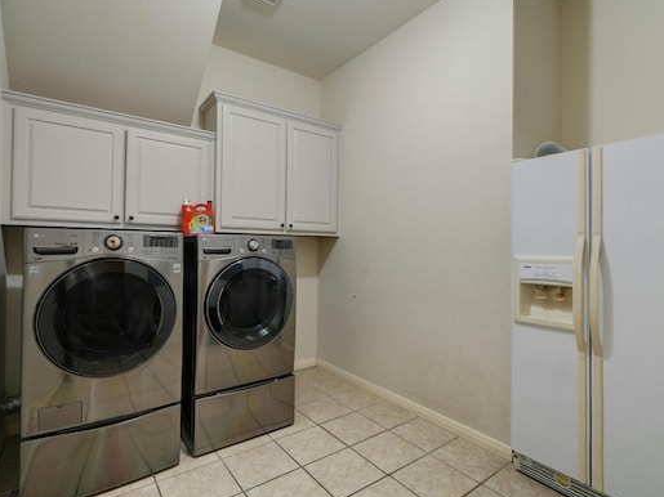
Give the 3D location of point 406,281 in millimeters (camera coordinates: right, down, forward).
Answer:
(538, 233, 2517)

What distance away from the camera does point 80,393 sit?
1.68 m

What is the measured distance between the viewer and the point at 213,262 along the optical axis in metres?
2.03

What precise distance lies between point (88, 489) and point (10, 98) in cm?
200

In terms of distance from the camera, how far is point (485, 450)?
6.53ft

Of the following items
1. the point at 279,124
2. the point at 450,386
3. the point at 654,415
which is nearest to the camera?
the point at 654,415

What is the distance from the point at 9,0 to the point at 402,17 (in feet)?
7.25

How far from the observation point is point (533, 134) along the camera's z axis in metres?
2.02

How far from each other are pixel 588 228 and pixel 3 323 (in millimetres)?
3136

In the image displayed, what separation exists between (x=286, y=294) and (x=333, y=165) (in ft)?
4.34

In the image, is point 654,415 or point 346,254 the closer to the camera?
point 654,415

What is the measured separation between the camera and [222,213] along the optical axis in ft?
8.16

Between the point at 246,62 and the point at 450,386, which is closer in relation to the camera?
the point at 450,386

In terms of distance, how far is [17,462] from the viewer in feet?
6.40

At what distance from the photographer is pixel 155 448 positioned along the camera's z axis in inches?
73.1

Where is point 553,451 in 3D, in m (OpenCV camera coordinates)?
(1.03, 0.94, 1.60)

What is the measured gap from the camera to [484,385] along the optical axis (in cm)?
203

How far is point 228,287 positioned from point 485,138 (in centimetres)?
171

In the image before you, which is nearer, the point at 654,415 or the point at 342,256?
the point at 654,415

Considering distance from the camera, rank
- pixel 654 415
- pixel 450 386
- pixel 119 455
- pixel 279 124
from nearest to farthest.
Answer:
1. pixel 654 415
2. pixel 119 455
3. pixel 450 386
4. pixel 279 124

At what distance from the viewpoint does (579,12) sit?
216 cm

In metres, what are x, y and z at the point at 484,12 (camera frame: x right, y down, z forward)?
(0.88, -1.36, 2.02)

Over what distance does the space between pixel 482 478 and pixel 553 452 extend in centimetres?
37
